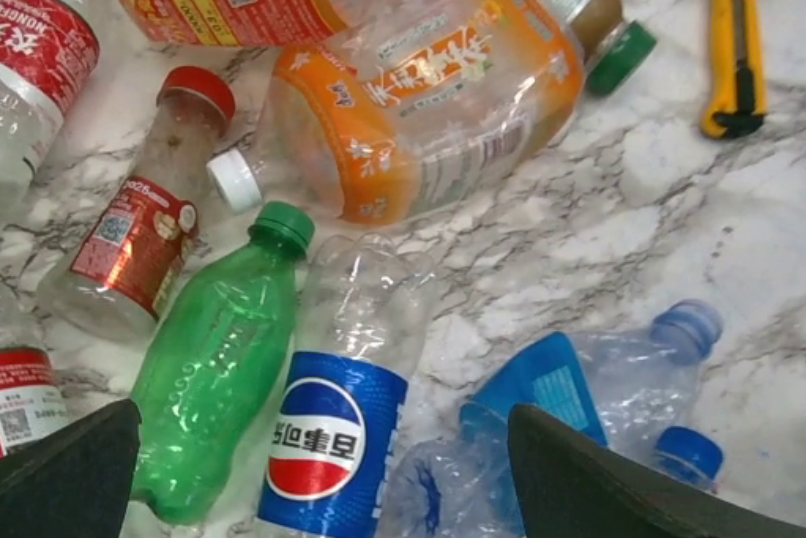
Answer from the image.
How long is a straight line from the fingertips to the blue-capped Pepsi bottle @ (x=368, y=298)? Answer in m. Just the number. 0.145
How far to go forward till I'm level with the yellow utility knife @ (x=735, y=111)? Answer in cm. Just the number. 26.7
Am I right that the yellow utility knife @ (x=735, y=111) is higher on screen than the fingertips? yes
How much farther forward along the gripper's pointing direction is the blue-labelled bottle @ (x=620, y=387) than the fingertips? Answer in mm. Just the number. 117
